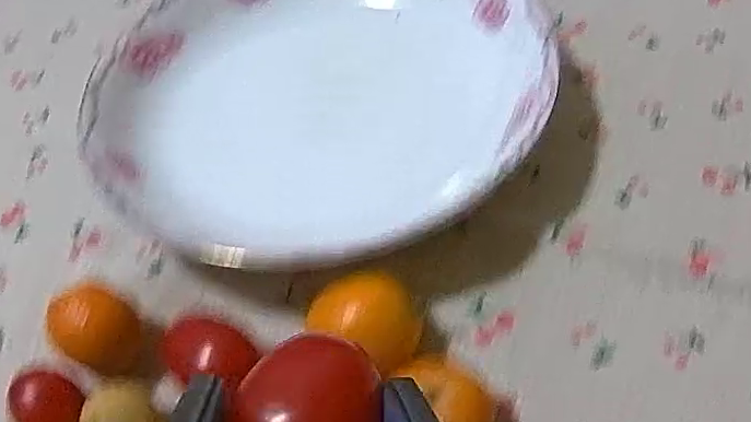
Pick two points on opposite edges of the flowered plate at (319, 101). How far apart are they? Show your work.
Real size ≈ 18.1 cm
Edges: (80, 147), (556, 55)
Size in pixels = sqrt((556 - 80)^2 + (147 - 55)^2) = 485 px
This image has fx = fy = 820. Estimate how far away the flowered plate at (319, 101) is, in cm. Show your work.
Distance from the camera = focal length * real size / size in pixels = 820 * 18.1 / 485 = 30.6 cm
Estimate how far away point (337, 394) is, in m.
0.132
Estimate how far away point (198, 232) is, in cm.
28.5
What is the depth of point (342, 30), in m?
0.355
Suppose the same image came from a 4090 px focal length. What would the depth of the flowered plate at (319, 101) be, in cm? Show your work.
Distance from the camera = focal length * real size / size in pixels = 4090 * 18.1 / 485 = 152.6 cm
